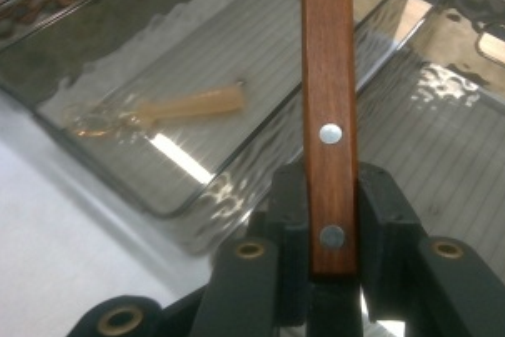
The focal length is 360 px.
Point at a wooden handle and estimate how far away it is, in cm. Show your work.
Pixel: (327, 92)
Edge pixels: (304, 122), (356, 120)
Apparent span = sqrt((356 - 304)**2 + (122 - 120)**2) = 52 px
Physical span ~ 1.3 cm
Depth = focal length * physical span / apparent span = 360 * 1.3 / 52 = 9.0 cm
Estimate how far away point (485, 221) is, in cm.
25.3
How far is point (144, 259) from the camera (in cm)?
23.0
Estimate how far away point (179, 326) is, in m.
0.063
